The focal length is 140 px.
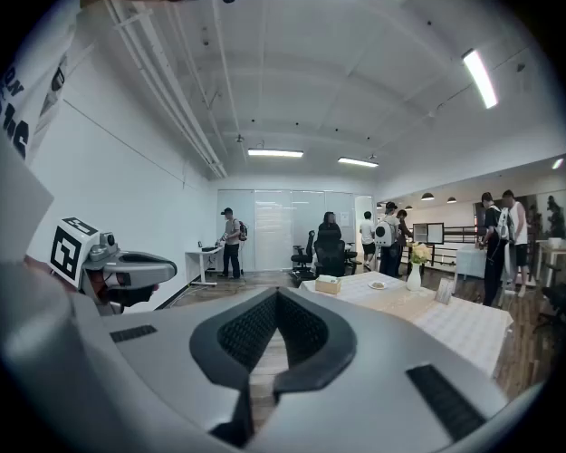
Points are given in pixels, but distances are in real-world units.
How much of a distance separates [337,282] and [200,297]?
243.2 cm

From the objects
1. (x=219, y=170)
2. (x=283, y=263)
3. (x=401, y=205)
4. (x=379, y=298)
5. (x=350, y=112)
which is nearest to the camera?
(x=379, y=298)

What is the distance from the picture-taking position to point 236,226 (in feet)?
10.729

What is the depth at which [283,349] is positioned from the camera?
1168mm

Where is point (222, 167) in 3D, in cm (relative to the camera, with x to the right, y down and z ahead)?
(-152.7, -149.2, 309.7)

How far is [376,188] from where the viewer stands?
4672mm

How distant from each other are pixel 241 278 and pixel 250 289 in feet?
2.250

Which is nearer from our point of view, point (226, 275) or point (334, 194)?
point (226, 275)

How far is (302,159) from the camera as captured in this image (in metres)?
4.155

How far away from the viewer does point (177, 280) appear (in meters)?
2.111

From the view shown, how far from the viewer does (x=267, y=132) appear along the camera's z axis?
2966mm

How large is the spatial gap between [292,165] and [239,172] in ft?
5.441

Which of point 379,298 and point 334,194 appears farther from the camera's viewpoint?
point 334,194

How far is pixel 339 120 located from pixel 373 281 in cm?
355.9

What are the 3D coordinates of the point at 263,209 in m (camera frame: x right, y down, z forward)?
(-0.561, -0.494, 3.974)

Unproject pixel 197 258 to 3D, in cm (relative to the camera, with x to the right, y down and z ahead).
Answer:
(-209.5, 80.8, 301.1)

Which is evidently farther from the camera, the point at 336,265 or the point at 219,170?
the point at 219,170

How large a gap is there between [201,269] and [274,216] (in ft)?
7.850

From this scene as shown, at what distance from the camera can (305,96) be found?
6.911ft

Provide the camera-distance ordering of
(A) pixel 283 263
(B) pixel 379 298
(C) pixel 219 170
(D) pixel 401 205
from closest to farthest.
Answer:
(B) pixel 379 298
(C) pixel 219 170
(A) pixel 283 263
(D) pixel 401 205

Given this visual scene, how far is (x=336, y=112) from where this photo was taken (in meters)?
2.483

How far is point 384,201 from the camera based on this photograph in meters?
4.526

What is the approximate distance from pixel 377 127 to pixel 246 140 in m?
3.565
